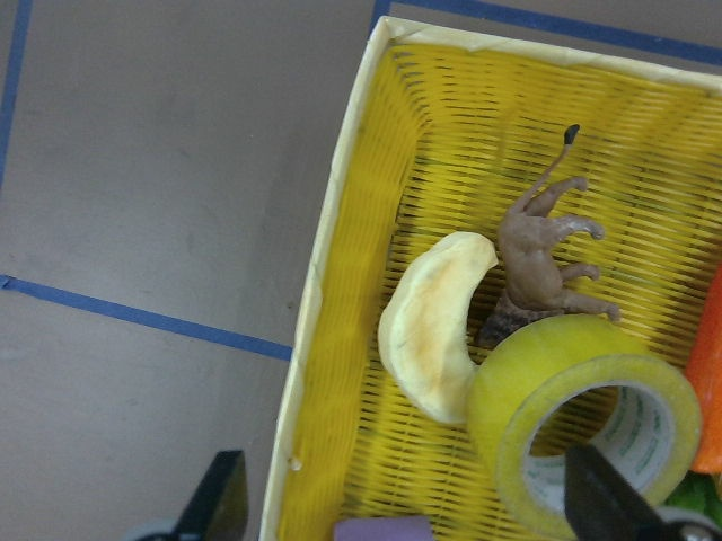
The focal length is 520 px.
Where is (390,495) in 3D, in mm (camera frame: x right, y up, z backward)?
(18, -140, -329)

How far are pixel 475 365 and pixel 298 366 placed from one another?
10.2 centimetres

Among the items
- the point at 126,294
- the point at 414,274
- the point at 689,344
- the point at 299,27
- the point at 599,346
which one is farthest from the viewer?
the point at 126,294

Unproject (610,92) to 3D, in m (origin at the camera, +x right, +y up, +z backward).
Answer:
(0.128, 0.093, -0.270)

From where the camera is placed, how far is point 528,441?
0.828 feet

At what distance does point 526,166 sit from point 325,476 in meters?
0.219

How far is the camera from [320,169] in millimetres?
335

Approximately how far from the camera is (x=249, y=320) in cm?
34.7

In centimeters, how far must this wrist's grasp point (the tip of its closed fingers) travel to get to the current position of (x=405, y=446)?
17.5

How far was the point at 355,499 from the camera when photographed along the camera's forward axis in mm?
329

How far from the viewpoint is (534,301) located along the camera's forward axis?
0.291 m

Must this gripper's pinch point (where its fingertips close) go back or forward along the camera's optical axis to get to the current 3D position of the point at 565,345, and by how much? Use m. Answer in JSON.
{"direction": "forward", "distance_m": 0.099}

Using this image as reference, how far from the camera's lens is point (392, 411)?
1.077 feet

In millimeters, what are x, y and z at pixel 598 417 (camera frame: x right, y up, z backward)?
(143, -88, -317)

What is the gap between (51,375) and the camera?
14.38 inches

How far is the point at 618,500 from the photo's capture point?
4.54 inches

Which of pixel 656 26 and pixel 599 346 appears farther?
pixel 656 26

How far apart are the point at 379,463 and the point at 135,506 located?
17.8 centimetres

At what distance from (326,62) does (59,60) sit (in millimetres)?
181

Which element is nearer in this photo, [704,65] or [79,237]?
[704,65]

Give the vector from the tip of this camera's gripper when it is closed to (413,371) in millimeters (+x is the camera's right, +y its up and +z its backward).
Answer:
(15, 4, -124)

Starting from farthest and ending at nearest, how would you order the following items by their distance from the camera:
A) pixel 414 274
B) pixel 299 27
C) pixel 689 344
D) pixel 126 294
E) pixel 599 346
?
pixel 126 294, pixel 299 27, pixel 689 344, pixel 414 274, pixel 599 346

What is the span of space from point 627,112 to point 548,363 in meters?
0.143

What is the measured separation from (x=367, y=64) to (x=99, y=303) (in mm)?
239

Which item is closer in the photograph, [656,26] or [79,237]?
[656,26]

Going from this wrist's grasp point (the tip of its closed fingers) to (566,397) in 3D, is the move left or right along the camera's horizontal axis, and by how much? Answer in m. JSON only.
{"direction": "right", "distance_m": 0.085}

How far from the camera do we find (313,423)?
11.31 inches
